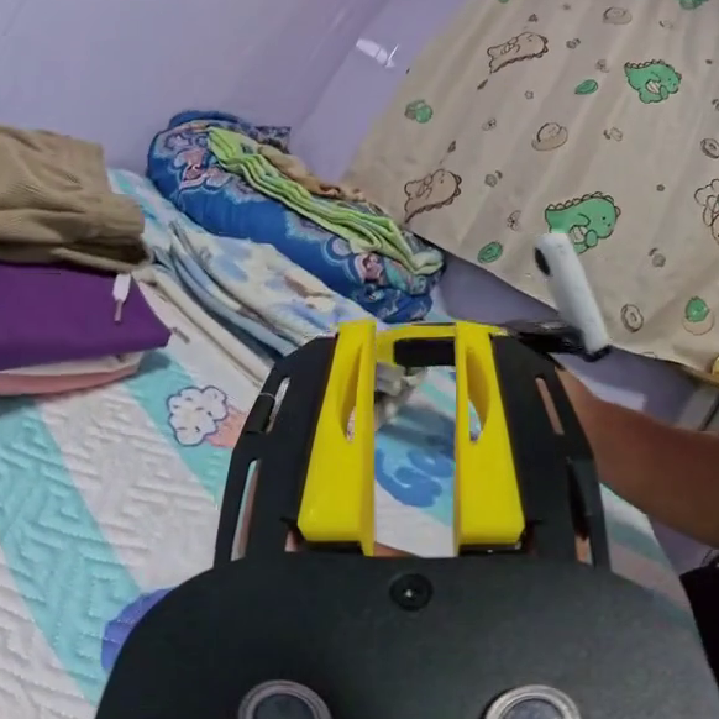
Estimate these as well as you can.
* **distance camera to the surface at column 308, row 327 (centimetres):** 52.0
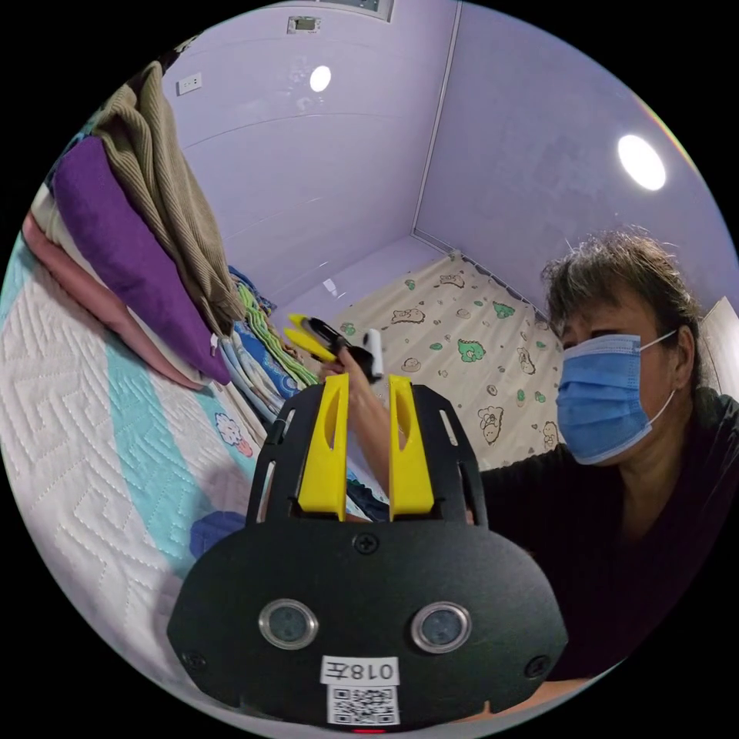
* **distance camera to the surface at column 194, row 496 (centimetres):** 13.6
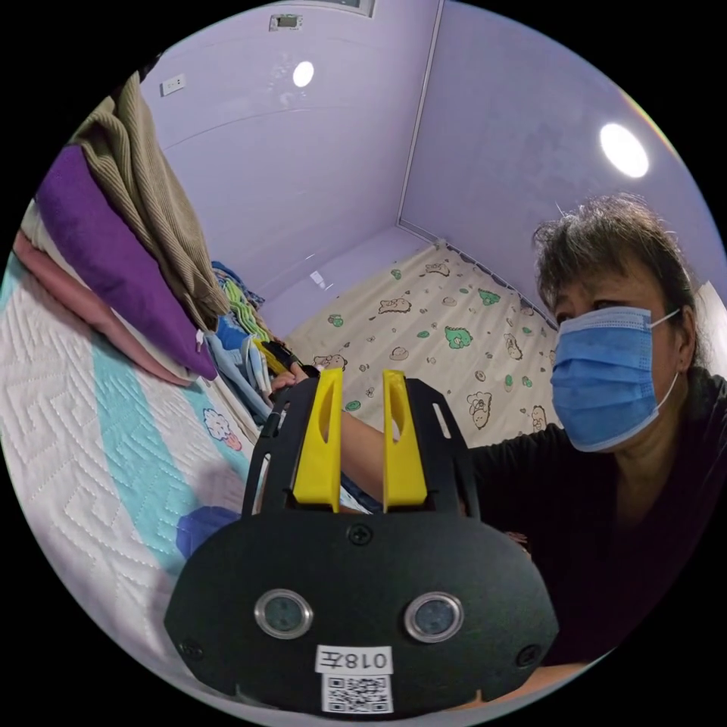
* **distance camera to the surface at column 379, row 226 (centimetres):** 252.1
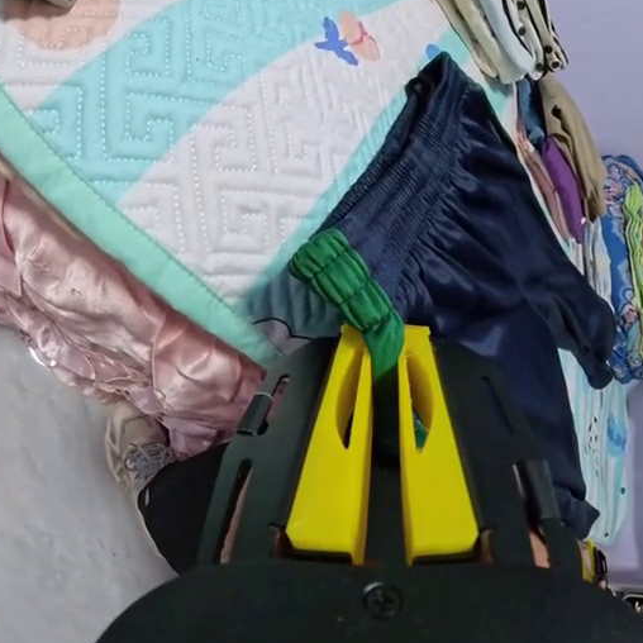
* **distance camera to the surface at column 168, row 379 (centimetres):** 33.4
